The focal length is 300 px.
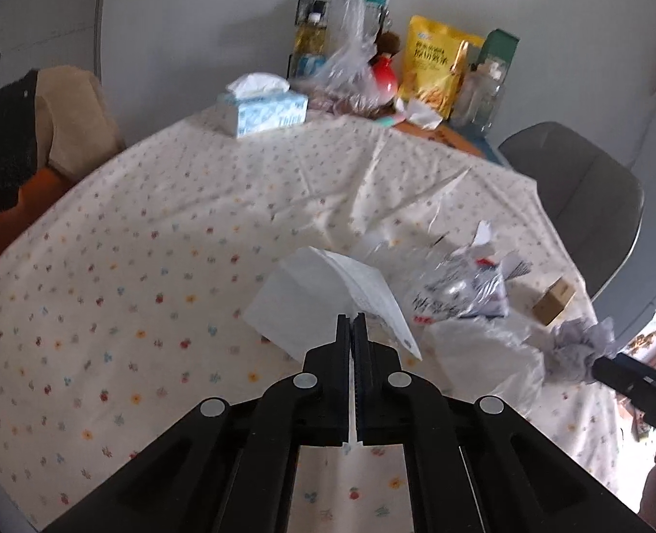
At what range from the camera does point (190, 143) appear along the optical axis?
388 millimetres

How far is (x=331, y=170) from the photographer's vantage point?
0.379 m

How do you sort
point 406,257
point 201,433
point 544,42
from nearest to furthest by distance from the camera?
point 201,433 < point 406,257 < point 544,42

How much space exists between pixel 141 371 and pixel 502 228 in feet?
1.395

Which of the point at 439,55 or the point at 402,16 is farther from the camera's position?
the point at 402,16

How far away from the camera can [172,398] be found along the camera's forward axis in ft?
0.503

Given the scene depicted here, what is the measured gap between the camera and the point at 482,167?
496 mm

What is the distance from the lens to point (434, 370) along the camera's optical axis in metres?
0.194

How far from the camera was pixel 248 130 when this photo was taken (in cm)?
42.1

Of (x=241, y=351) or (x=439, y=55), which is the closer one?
(x=241, y=351)

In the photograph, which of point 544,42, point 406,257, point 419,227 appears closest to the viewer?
point 406,257

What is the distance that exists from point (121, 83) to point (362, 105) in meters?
1.366

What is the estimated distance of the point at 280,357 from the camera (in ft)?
0.618

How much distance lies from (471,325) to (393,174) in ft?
0.909

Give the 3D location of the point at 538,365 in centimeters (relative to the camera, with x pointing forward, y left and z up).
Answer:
(16.4, -14.7, -7.4)

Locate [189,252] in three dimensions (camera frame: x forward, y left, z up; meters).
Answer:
(0.239, 0.122, 0.011)

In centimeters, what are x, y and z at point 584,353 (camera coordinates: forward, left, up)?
(16.5, -20.5, -7.5)

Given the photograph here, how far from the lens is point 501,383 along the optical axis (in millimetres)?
156

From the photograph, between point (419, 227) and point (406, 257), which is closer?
point (406, 257)

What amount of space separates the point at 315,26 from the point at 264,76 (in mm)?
337

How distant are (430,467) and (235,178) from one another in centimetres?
34.7

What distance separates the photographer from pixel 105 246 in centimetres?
22.4

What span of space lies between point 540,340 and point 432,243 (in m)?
0.153
